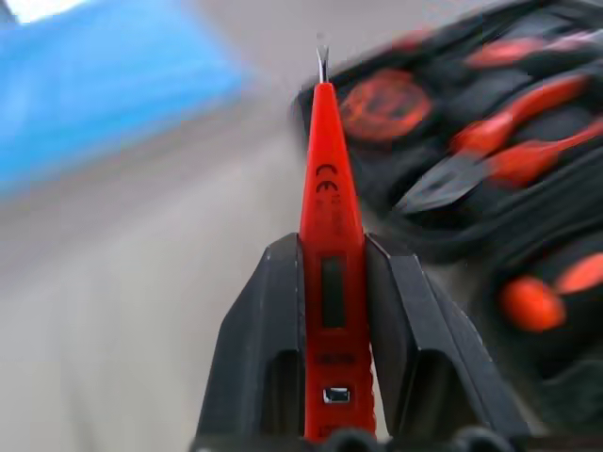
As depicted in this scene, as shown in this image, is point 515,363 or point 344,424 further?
point 515,363

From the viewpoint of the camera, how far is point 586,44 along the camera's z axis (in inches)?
8.31

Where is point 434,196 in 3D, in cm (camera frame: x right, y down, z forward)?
(5.8, -1.3, 16.2)

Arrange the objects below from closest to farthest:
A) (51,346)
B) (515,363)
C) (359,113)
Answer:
(515,363)
(51,346)
(359,113)

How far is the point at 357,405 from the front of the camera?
8.2 cm

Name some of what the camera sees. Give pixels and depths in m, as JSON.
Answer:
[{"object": "orange tester screwdriver", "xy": [331, 245], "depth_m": 0.088}]

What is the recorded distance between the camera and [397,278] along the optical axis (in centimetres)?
7.0

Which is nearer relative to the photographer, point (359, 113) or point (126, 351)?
point (126, 351)

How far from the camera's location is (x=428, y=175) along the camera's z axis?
0.17 metres

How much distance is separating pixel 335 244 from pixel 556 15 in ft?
0.82

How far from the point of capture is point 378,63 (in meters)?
0.21

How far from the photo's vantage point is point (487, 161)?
0.556 feet

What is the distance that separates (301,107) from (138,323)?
14.9 centimetres

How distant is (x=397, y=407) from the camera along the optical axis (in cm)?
6.6

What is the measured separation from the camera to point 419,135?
0.18 metres

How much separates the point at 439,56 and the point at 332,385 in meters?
0.20

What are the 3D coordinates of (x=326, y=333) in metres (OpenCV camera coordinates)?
(0.006, 0.024, 0.084)

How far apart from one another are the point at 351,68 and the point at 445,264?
119 millimetres
